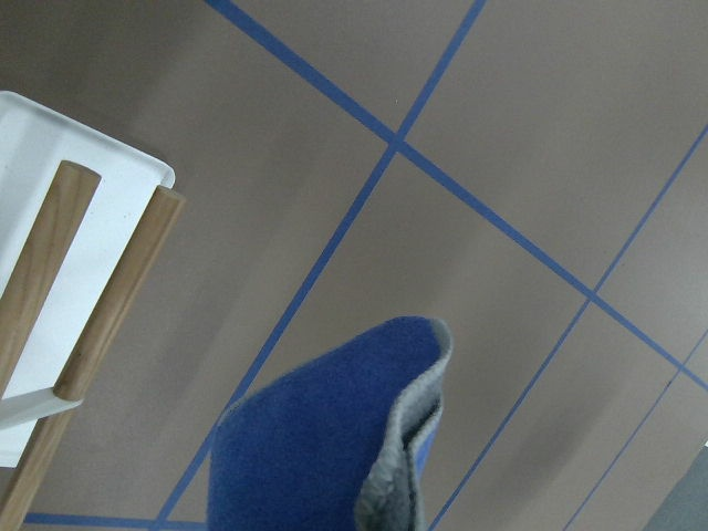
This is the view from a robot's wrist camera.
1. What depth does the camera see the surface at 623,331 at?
751 millimeters
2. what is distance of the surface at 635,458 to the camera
994 millimeters
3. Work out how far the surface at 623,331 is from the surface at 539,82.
442 millimeters
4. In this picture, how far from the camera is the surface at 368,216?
436 millimeters
